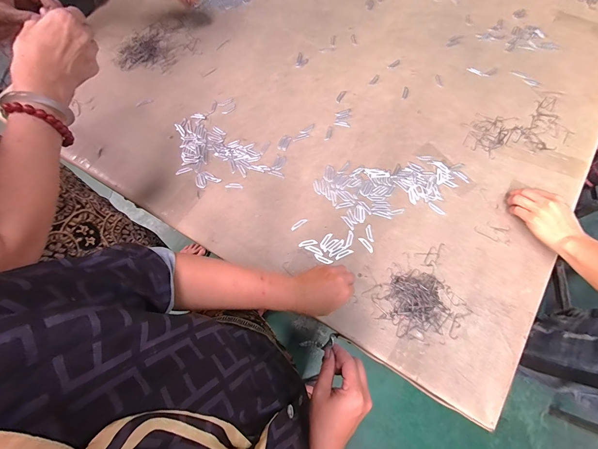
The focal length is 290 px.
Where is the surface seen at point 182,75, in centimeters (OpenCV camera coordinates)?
(-28.3, -36.1, 70.5)

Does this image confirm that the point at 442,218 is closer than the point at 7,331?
No

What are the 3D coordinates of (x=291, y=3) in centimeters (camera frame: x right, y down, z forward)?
(-2.0, -59.2, 77.8)

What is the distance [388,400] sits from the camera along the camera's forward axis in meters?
1.181

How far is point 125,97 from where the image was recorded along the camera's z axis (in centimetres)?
68.8

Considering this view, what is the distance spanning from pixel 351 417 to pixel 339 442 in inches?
1.21

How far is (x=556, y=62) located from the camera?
677 millimetres

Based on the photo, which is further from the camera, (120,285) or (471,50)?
(471,50)

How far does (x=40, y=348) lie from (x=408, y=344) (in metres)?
0.490

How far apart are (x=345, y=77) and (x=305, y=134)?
18.1cm

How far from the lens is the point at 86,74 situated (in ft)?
1.226

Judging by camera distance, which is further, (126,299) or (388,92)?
(388,92)

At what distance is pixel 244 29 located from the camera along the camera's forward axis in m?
0.754

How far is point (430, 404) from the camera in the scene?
3.864ft

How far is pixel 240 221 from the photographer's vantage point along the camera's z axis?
0.579m

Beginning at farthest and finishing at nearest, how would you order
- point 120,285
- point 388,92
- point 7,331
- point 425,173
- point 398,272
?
point 388,92 > point 425,173 > point 398,272 > point 120,285 > point 7,331

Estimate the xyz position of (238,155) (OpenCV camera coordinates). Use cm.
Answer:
(-13.0, -14.9, 62.5)

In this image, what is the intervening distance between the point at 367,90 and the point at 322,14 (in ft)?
0.908

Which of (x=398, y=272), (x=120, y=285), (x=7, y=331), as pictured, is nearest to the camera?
(x=7, y=331)

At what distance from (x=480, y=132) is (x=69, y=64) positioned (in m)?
0.724

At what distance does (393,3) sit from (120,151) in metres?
0.784

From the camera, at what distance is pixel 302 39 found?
0.731 meters

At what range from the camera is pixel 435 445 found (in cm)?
115.2
